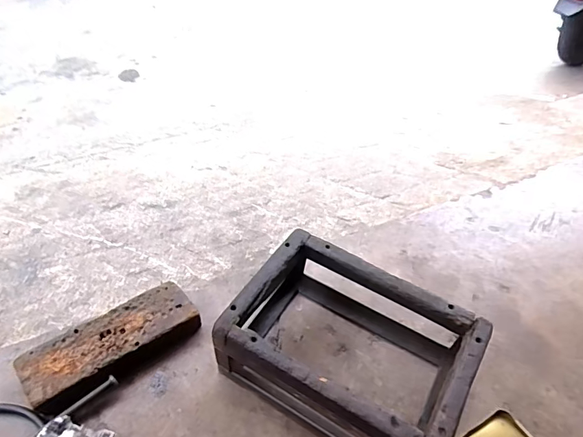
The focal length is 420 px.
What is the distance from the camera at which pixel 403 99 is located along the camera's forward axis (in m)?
1.891

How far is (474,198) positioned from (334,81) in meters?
1.363

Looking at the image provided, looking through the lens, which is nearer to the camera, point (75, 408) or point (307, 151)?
point (75, 408)

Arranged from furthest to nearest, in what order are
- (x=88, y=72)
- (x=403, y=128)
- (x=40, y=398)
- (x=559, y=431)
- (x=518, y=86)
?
1. (x=518, y=86)
2. (x=88, y=72)
3. (x=403, y=128)
4. (x=559, y=431)
5. (x=40, y=398)

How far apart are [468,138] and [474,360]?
1.022 meters

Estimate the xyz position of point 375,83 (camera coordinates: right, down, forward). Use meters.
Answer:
(0.443, -0.711, 2.295)

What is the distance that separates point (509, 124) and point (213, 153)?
104.4 cm

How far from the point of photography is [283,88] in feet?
7.290

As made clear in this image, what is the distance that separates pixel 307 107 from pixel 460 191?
0.918 m

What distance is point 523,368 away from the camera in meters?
0.766

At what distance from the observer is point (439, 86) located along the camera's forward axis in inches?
89.78

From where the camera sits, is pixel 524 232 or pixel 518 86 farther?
pixel 518 86

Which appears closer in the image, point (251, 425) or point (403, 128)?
point (251, 425)

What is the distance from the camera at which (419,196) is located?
1145 mm

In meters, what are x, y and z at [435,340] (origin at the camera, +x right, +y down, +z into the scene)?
(0.268, 0.228, 0.788)

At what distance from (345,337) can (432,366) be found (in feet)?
0.527

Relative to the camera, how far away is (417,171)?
1270mm

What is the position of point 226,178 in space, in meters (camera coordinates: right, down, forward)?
(-0.186, -0.116, 1.218)

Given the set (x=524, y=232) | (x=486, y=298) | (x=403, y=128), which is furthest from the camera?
(x=403, y=128)

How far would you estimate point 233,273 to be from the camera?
2.917 ft

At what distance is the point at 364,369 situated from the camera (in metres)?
0.745

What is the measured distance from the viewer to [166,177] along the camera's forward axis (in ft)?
3.997

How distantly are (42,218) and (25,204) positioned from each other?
10.3 centimetres
